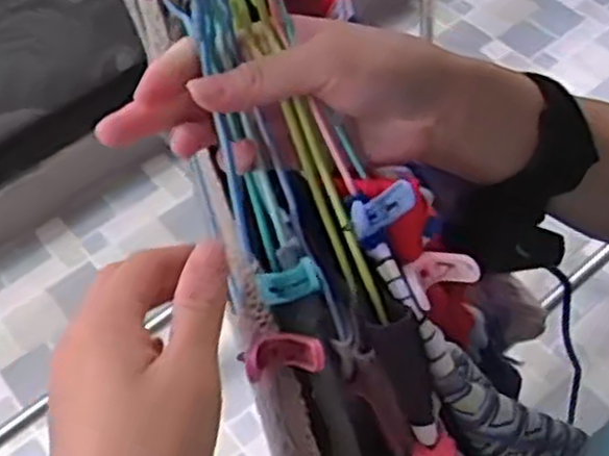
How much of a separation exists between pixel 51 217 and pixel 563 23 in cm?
133.6

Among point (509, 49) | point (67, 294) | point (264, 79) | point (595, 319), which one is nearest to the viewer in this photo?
point (264, 79)

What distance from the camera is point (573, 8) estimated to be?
83.93 inches

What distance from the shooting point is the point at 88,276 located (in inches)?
70.56

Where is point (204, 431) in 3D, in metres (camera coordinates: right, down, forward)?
(-0.034, 0.070, 0.284)

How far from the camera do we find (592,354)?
157.4cm

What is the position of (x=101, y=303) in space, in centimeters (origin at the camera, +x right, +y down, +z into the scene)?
(-7.4, 2.8, 30.3)

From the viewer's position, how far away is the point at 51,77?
172.8 centimetres

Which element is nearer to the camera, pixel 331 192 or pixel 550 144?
pixel 331 192

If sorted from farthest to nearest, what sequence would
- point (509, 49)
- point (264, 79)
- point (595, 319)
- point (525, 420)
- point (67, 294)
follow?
point (509, 49)
point (67, 294)
point (595, 319)
point (525, 420)
point (264, 79)

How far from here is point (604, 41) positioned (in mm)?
2050

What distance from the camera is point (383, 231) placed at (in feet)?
1.178

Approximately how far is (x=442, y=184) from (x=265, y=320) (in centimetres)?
12.1

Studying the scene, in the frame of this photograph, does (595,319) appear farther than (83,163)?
No

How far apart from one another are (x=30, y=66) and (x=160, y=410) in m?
1.556

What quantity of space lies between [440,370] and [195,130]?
5.86 inches

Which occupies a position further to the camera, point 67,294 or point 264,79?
point 67,294

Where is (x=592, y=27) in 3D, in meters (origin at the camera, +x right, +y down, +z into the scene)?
(0.720, -0.501, 2.075)

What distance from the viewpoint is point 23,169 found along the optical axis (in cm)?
180.6

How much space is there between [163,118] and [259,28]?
6.1cm

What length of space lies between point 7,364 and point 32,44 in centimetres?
64.5

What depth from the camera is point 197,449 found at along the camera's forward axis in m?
0.281

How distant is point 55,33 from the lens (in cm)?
168.0
